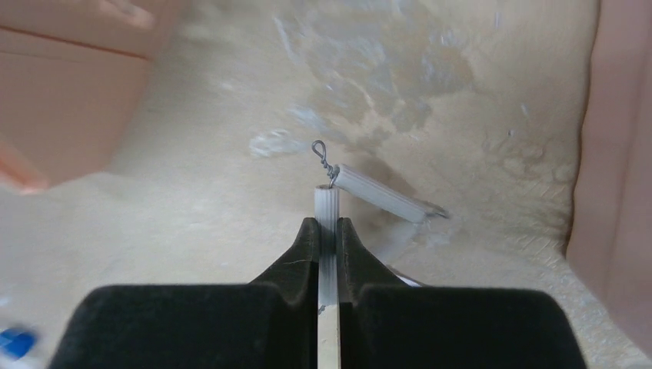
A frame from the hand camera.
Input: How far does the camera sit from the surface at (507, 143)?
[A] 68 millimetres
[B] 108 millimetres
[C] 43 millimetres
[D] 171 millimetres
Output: D
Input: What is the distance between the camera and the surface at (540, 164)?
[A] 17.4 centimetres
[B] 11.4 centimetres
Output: A
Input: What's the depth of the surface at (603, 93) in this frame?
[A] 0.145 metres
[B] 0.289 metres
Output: A
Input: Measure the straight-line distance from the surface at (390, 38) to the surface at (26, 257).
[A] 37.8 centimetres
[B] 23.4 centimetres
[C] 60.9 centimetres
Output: B
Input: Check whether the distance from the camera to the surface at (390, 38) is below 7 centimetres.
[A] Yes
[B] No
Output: B
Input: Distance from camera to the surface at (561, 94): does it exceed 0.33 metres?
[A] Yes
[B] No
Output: B
